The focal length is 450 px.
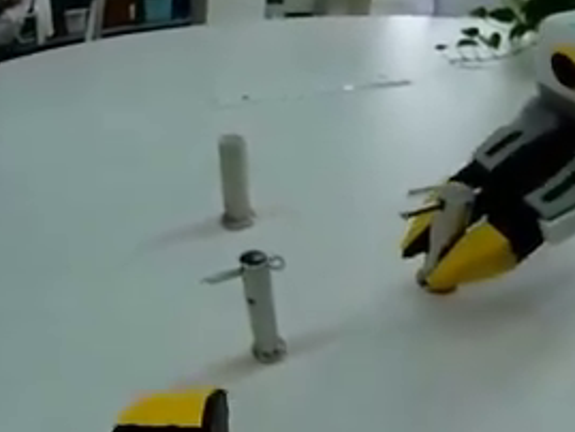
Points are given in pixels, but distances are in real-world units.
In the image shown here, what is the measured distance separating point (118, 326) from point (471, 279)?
0.685ft

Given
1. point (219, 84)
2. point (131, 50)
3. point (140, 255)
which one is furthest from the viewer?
point (131, 50)

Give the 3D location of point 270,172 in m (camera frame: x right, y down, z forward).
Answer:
(-0.016, -0.038, 0.405)

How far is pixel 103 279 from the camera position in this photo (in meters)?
0.293

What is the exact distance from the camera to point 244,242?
1.053 ft

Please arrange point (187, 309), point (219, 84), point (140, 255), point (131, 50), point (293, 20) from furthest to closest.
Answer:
1. point (293, 20)
2. point (131, 50)
3. point (219, 84)
4. point (140, 255)
5. point (187, 309)

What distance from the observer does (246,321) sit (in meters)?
0.258

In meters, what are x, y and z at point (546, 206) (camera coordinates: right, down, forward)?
(0.131, -0.004, 0.203)

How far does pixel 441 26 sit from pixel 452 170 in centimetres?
89.8

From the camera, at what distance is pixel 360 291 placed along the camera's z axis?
274 millimetres

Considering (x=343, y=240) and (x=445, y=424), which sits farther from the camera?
(x=343, y=240)

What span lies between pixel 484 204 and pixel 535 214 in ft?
0.115

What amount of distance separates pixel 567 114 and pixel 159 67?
659 millimetres

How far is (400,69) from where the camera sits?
0.705m

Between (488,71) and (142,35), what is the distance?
769 millimetres

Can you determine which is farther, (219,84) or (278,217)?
(219,84)

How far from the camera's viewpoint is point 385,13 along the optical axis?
3.075 meters

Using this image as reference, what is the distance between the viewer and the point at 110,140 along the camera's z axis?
477 millimetres

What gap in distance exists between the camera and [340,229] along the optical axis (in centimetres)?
32.8

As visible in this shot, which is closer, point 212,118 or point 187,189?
point 187,189

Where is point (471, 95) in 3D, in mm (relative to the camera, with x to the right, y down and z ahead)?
(260, -178, 602)

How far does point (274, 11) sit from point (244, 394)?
459.0 cm

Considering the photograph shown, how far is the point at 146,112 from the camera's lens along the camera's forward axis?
0.542 m
